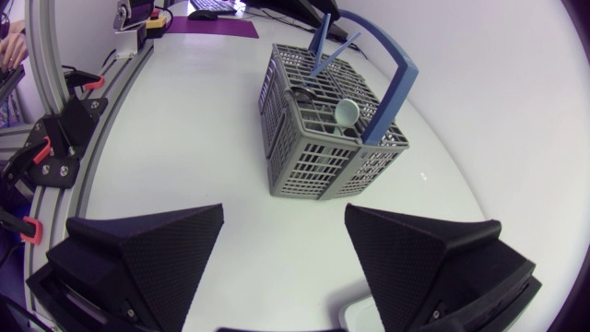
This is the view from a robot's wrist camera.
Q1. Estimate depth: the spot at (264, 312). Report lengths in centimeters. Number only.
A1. 17.0

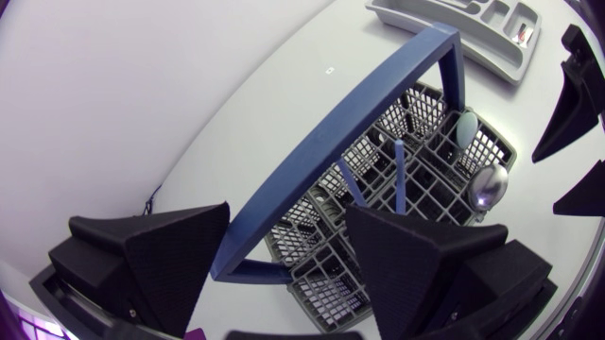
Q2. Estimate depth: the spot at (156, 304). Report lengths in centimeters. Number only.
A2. 4.2

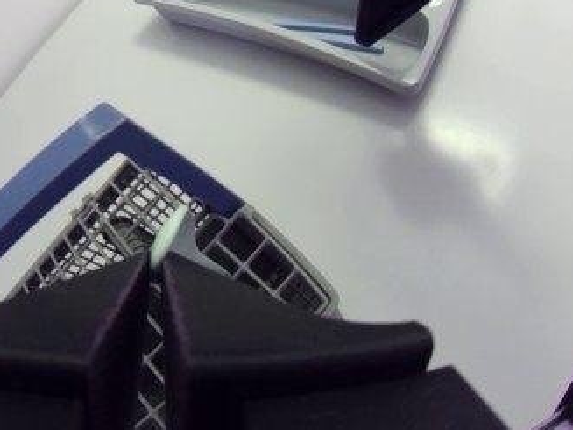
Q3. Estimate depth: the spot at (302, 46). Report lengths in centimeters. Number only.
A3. 32.1

